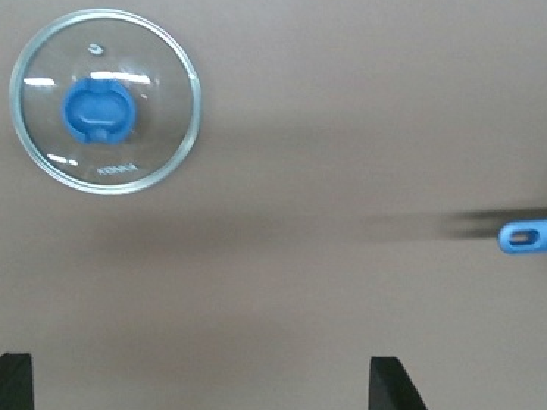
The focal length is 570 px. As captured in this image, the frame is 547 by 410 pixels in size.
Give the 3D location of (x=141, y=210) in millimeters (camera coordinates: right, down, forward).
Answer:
(-129, 5, 553)

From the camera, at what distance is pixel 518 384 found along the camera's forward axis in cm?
67.8

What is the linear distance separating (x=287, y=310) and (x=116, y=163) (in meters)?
0.233

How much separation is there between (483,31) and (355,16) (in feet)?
0.420

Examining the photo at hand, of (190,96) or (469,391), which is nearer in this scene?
(190,96)

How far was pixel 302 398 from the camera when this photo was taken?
2.110 ft

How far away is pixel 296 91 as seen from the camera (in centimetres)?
53.9

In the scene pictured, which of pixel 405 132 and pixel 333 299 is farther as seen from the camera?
pixel 333 299

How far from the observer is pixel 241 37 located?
51.7 cm

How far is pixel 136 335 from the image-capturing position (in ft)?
1.943

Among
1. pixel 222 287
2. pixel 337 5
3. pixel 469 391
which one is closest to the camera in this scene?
pixel 337 5

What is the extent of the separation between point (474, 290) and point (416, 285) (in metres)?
0.065

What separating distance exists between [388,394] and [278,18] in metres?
0.438

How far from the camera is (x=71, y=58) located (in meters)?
0.498

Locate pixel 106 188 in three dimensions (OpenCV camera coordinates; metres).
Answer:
(-0.160, -0.016, 0.538)

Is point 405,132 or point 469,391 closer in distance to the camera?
point 405,132

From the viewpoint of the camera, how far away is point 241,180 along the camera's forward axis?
0.559 meters

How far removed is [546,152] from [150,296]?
0.430m

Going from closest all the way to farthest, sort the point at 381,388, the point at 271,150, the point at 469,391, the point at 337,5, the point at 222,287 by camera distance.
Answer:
the point at 381,388 < the point at 337,5 < the point at 271,150 < the point at 222,287 < the point at 469,391

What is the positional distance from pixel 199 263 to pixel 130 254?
6.9 centimetres

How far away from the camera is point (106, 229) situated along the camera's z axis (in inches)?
21.81

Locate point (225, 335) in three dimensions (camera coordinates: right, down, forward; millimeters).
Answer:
(-51, 135, 607)

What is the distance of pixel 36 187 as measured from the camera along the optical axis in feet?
1.741
